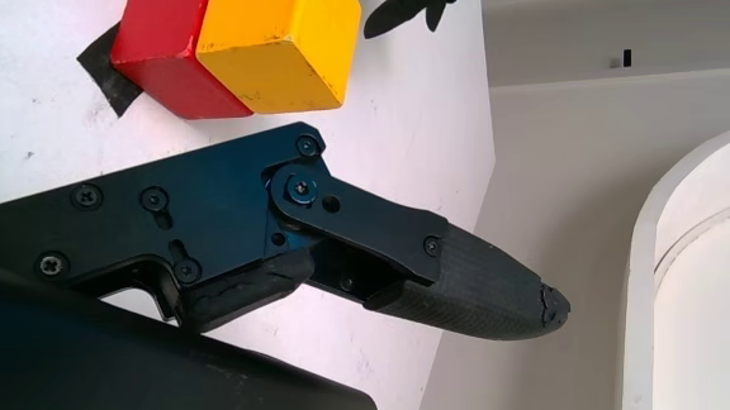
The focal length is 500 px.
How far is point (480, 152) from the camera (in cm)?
92.9
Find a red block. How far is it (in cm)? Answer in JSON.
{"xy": [172, 38], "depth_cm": 20.2}
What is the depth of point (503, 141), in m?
1.28
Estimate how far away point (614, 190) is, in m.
1.10
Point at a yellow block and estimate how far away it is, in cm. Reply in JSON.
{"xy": [280, 33], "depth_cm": 17.8}
